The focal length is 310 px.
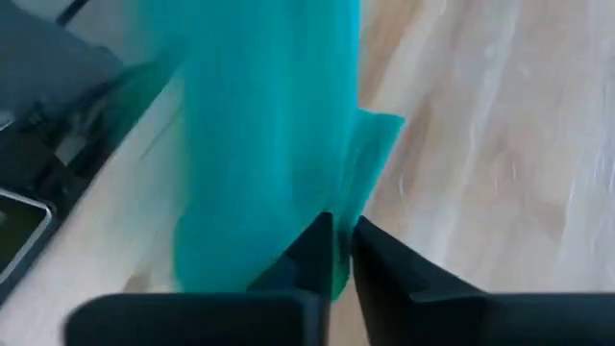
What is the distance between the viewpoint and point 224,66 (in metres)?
0.19

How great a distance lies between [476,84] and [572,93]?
0.05m

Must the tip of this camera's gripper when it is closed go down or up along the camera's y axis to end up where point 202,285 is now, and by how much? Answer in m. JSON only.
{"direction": "down", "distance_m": 0.034}

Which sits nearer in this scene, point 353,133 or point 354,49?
point 353,133

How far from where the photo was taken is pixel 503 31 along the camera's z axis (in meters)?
0.18

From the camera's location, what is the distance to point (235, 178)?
162mm

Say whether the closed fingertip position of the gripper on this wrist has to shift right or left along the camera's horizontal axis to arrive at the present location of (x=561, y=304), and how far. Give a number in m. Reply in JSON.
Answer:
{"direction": "right", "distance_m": 0.018}

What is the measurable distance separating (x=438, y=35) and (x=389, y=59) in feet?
0.11

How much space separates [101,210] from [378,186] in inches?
5.90

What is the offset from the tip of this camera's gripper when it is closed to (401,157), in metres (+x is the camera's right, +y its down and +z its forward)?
(0.035, -0.027, 0.052)

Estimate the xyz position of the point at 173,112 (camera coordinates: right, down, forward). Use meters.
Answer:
(-0.085, -0.037, 0.187)

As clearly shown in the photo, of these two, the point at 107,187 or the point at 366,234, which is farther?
the point at 107,187

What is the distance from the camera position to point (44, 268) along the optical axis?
160mm

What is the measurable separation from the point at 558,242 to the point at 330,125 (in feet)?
0.39

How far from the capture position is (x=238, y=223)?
6.02 inches

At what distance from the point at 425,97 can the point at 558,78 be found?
7.2cm

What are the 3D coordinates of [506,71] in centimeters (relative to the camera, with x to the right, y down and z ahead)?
(10.9, -5.8, 17.3)

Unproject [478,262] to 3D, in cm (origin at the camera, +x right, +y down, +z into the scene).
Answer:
(7.4, 4.0, 13.8)

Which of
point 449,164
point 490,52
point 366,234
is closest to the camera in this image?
point 366,234

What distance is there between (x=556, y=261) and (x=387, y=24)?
0.16m

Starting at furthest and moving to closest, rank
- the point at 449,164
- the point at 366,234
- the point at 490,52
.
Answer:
1. the point at 490,52
2. the point at 449,164
3. the point at 366,234

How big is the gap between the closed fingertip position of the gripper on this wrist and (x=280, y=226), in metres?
0.05

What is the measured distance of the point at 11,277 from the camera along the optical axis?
0.15 meters

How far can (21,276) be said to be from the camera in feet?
0.52

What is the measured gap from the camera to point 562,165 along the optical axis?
0.491 feet

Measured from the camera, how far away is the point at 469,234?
143 millimetres

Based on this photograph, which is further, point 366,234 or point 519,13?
point 519,13
